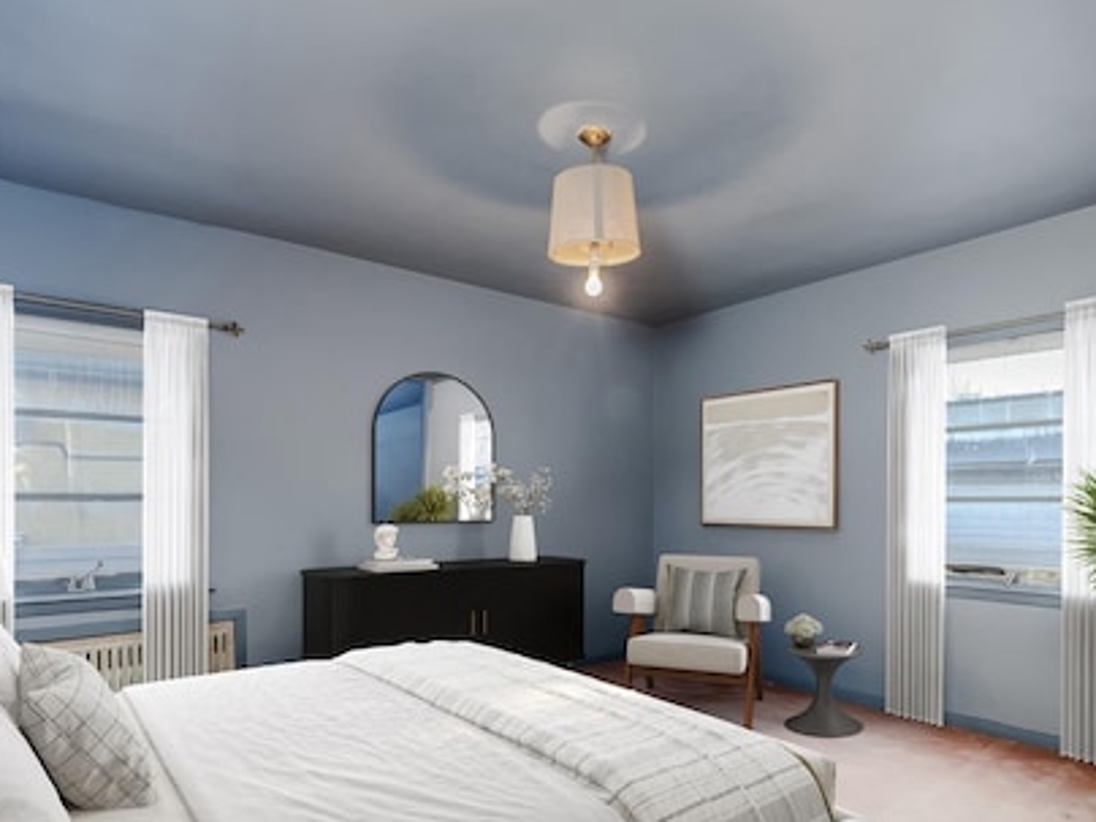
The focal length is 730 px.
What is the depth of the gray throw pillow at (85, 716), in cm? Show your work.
Opposite edges: (30, 643), (126, 807)
Physical size ≈ 41.2 cm
Size in the image = √((126 − 30)² + (807 − 643)²) = 190 px
Distance from the camera = focal length × physical size / size in the image = 730 × 41.2 / 190 = 158.3 cm
